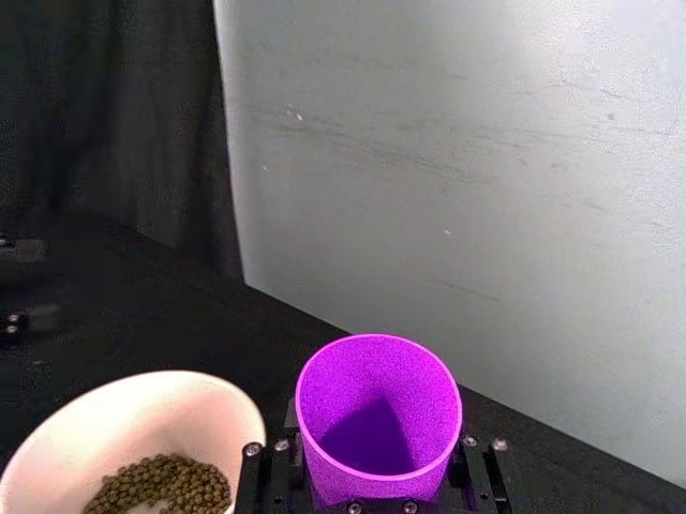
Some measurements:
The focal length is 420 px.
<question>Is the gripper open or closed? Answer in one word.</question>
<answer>Closed</answer>
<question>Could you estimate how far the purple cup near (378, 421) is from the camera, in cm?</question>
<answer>Estimated at 16.5 centimeters.</answer>
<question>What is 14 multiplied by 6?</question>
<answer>84</answer>
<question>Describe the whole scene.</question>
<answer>A gripper holds a bright purple cup beside a pale bowl with small greenish-brown pellets or beans in it. Behind them are a dark surface, a scuffed grey panel and a black curtain.</answer>
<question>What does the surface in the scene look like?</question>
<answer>A plain black surface</answer>
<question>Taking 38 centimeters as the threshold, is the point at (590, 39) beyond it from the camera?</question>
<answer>yep</answer>
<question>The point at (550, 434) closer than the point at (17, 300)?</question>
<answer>yep</answer>
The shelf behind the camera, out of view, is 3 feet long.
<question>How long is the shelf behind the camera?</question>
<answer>3 feet</answer>
